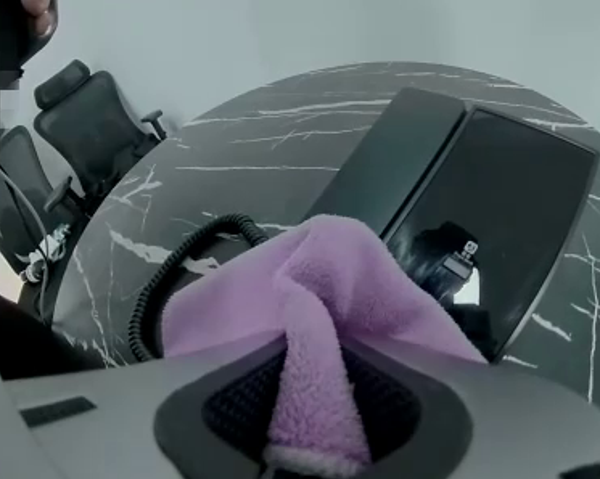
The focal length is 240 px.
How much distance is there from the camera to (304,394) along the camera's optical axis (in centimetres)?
8.3

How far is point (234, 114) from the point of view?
0.457 m

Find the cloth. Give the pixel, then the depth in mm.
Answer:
[327, 286], 105 mm

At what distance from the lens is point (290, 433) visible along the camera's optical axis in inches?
3.08

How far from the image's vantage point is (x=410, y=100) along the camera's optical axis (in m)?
0.127

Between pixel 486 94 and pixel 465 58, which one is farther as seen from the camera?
pixel 465 58

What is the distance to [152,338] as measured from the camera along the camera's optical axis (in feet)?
0.627

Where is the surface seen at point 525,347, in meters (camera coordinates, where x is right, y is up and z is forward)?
(0.138, -0.073, 0.112)

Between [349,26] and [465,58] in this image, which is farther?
[349,26]

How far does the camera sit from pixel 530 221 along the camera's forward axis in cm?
7.9

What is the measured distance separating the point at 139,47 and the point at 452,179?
1.460m

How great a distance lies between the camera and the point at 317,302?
0.102 metres

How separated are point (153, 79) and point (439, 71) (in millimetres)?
1298

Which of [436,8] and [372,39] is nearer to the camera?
[436,8]

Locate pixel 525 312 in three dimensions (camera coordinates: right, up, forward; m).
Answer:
(0.088, -0.032, 0.074)

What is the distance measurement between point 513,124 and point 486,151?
23 mm

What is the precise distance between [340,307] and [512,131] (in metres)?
0.123

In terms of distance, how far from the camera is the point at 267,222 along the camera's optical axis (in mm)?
238
